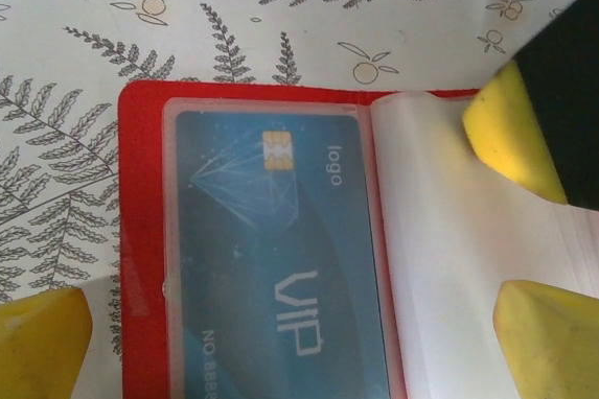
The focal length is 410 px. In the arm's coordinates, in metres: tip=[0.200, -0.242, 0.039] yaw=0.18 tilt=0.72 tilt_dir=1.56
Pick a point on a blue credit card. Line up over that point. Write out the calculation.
Blue credit card: at (281, 304)
Where the gripper would land: (282, 299)
Offset right in the picture ≈ 0.000 m
Offset up in the picture ≈ -0.001 m
Picture right, in the arm's axes = (cos(yaw), sin(yaw)) = (cos(0.18), sin(0.18)) = (0.984, 0.179)
Picture up, in the arm's axes = (-sin(yaw), cos(yaw)) = (-0.179, 0.984)
Move = offset right · picture right + offset up · picture up = 0.000 · (0.984, 0.179) + (-0.001) · (-0.179, 0.984) = (0.000, -0.001) m
Target = tip + move = (0.200, -0.242) + (0.000, -0.001) = (0.200, -0.243) m
Length of the move = √(0.000² + (-0.001)²) = 0.001 m
Lined up before the move (within 0.02 m)? 0.001 < 0.02, so yes
